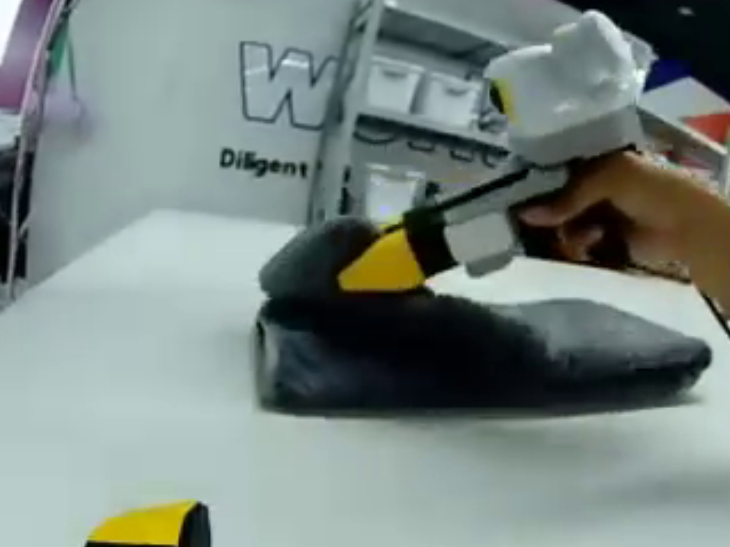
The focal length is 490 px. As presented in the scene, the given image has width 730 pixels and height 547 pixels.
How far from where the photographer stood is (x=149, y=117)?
2461 mm

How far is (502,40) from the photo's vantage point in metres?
2.38

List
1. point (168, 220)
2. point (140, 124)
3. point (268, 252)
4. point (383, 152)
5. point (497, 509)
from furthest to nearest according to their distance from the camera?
1. point (383, 152)
2. point (140, 124)
3. point (168, 220)
4. point (268, 252)
5. point (497, 509)

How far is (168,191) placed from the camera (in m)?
2.60

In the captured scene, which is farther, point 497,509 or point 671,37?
point 671,37

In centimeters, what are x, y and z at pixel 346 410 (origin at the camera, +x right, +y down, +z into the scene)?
(-1.2, 7.4, 25.7)

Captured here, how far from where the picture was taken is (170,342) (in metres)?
0.32

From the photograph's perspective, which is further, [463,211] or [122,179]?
[122,179]

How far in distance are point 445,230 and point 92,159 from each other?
271.6 centimetres

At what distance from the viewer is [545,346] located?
0.29 metres

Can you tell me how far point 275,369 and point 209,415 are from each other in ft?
0.15

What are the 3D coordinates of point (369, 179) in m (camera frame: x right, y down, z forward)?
(0.014, -0.480, 2.478)

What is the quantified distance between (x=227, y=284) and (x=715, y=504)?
46.1cm

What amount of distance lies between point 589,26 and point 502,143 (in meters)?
2.41

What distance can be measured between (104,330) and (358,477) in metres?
0.22

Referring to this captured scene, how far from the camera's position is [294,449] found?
0.690ft

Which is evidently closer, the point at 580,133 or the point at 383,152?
the point at 580,133

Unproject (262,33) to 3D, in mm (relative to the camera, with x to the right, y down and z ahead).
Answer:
(-667, -1384, 2567)

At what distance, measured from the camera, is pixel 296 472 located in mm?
192

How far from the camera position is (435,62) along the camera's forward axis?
286.1 cm

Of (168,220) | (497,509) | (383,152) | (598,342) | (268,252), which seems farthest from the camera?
(383,152)

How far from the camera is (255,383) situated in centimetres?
27.4

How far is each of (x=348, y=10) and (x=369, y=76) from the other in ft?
2.67
